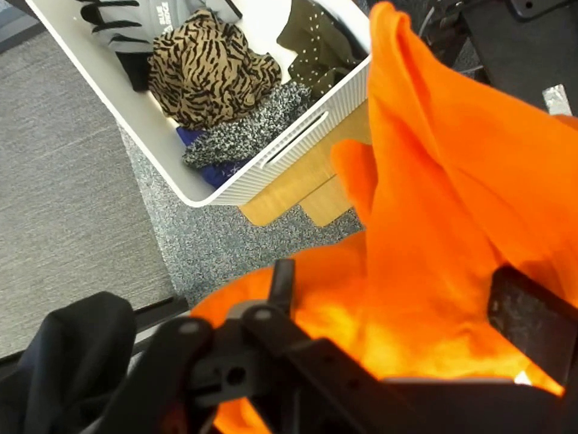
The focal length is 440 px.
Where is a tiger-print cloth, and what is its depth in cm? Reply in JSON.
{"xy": [212, 79], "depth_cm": 61.4}
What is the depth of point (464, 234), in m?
0.161
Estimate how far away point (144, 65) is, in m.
0.649
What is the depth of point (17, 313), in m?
1.497
